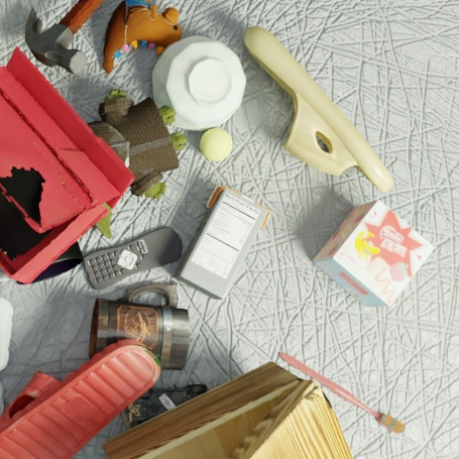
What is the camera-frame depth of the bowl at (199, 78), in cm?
111.7
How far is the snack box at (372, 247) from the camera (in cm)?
113.3
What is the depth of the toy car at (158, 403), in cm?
110.6
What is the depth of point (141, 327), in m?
1.06
